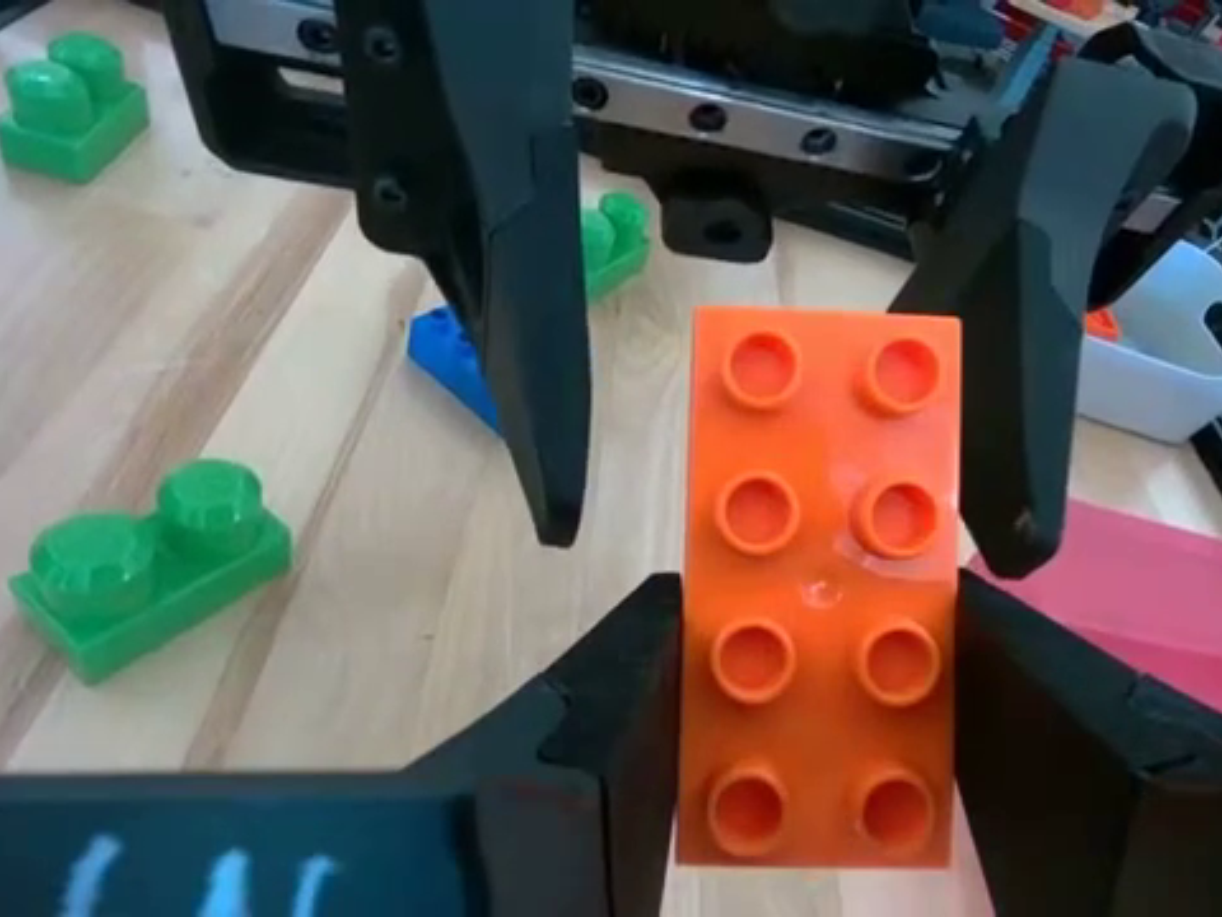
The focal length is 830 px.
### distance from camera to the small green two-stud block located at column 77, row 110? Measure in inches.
13.2 inches

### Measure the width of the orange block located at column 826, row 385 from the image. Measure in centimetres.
3.1 centimetres

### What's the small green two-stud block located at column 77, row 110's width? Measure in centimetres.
5.7 centimetres

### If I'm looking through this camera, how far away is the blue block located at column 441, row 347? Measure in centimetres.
32.9 centimetres

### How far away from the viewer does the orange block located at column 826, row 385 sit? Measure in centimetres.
9.6 centimetres

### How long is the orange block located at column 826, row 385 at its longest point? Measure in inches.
2.5 inches

